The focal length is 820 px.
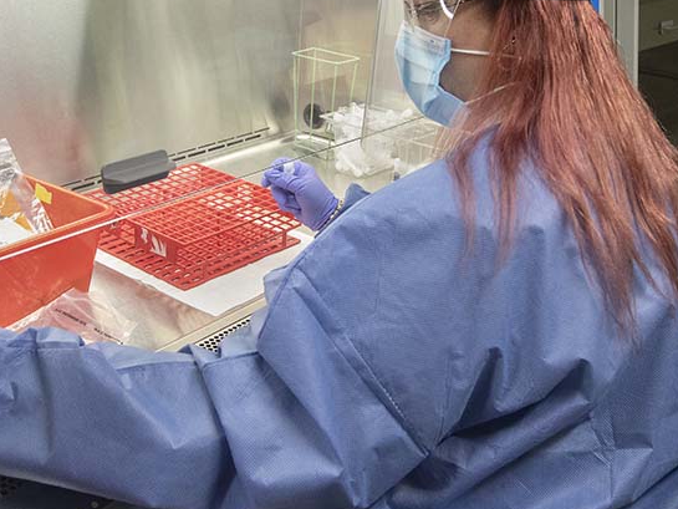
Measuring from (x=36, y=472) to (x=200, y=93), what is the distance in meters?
1.08

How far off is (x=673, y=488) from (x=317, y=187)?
2.42 ft

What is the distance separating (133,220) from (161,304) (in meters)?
0.20

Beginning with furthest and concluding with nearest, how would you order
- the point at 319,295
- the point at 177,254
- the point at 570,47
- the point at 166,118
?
the point at 166,118, the point at 177,254, the point at 570,47, the point at 319,295

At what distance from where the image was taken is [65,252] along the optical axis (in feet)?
3.61

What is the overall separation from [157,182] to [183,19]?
35 cm

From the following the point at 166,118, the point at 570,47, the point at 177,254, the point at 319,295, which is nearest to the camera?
the point at 319,295

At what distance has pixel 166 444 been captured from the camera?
737mm

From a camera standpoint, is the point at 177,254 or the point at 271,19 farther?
the point at 271,19

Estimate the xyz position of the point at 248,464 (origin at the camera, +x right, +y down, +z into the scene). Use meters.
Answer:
(-0.08, 0.19, 0.73)

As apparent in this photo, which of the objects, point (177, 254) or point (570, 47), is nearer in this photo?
point (570, 47)

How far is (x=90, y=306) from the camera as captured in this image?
1.10 metres

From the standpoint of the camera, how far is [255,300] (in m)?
1.23

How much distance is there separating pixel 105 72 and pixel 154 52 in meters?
0.12

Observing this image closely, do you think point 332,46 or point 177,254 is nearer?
point 177,254

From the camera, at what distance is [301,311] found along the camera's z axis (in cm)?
76

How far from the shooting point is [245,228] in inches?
55.5

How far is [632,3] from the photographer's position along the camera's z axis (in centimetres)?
174

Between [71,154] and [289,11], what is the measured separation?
63cm

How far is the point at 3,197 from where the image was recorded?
1.26 m

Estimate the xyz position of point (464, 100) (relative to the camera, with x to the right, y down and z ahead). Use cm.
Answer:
(17, -21, 110)

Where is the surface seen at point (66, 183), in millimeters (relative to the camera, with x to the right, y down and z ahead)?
(-508, -132, 1499)

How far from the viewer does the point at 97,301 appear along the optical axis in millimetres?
1159
